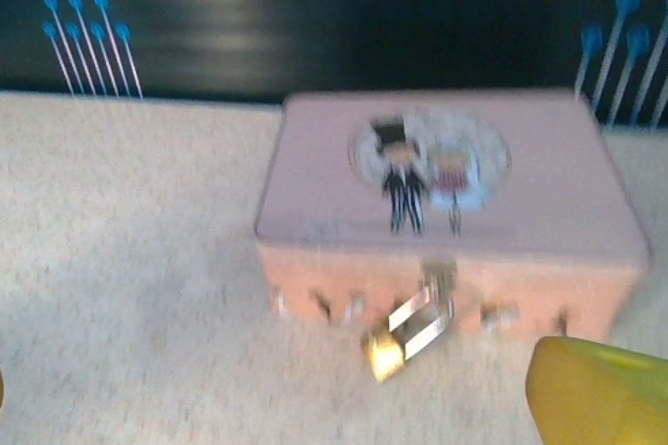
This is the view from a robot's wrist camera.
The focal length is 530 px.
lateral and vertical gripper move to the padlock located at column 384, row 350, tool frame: 84 mm right / 194 mm down.
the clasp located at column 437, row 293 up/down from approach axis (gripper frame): 155 mm down.
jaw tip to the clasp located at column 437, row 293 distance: 286 mm.
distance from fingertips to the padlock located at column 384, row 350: 289 mm.
